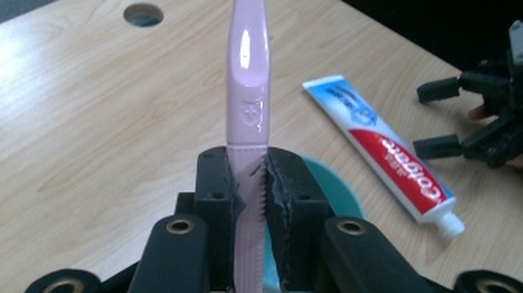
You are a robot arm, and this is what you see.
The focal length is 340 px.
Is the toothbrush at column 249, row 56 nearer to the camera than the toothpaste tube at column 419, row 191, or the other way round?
Closer: the toothbrush
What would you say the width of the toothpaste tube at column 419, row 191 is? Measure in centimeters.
3.7 cm wide.
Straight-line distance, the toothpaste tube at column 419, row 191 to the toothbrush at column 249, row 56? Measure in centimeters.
Best guess: 26.7 cm.
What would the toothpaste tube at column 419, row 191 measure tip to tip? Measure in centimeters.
Around 20.9 cm, longest side.
